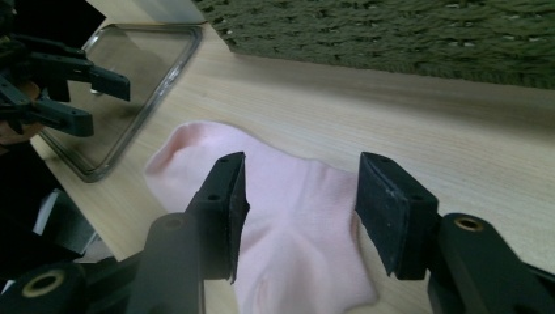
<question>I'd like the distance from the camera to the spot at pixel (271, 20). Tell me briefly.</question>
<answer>Around 19.3 centimetres.</answer>
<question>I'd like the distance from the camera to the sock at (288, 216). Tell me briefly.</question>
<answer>Around 16.4 centimetres.</answer>
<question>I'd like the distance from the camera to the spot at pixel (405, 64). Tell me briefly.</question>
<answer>Around 16.1 centimetres.</answer>
